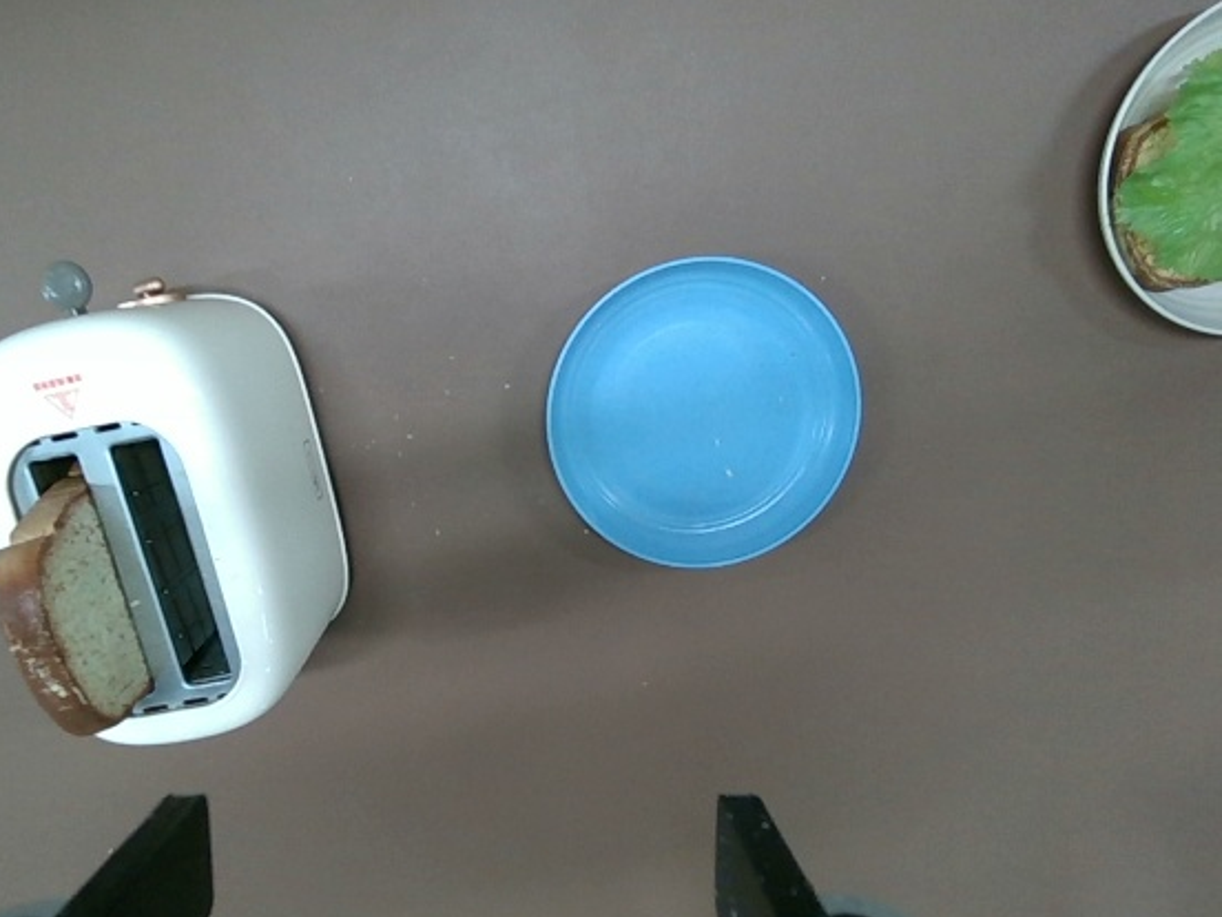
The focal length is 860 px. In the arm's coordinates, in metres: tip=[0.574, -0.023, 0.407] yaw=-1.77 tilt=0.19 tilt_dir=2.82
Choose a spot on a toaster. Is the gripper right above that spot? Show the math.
Toaster: at (249, 455)
Going straight down, the gripper lands at: (518, 408)
Offset right in the picture: about -0.133 m
Offset up in the picture: about 0.004 m
Picture right, in the arm's axes = (cos(yaw), sin(yaw)) = (cos(-1.77), sin(-1.77)) = (-0.198, -0.980)
Picture up, in the arm's axes = (-sin(yaw), cos(yaw)) = (0.980, -0.198)
Move = offset right * picture right + offset up * picture up = -0.133 * (-0.198, -0.980) + 0.004 * (0.980, -0.198) = (0.030, 0.130) m
New position = tip + move = (0.574, -0.023) + (0.030, 0.130) = (0.604, 0.107) m
Length of the move = sqrt(0.030^2 + 0.130^2) = 0.133 m
Lined up (within 0.02 m)? 0.133 >= 0.02, so no
